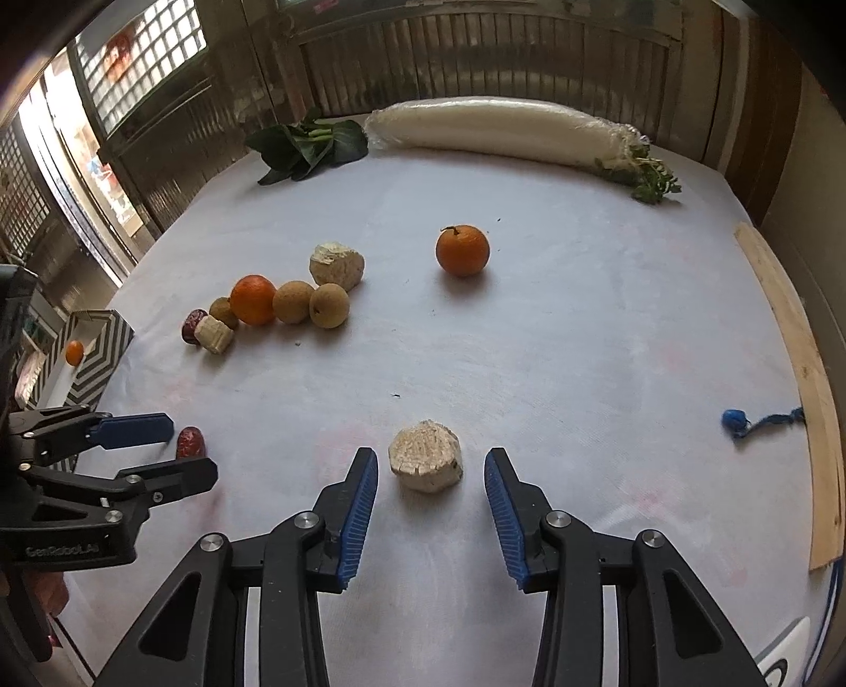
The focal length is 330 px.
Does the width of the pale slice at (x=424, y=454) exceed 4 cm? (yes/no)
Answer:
no
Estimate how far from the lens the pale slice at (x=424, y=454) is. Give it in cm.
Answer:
approximately 12.3 cm
